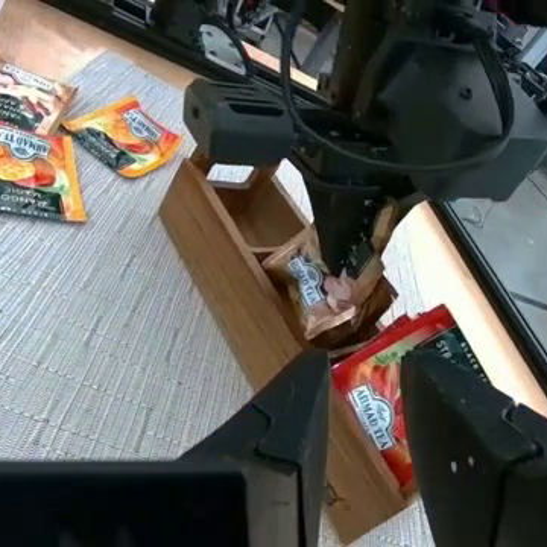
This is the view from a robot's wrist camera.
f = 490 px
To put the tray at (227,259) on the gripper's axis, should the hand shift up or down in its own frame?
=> Down
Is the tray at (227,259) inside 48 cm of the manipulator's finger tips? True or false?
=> True
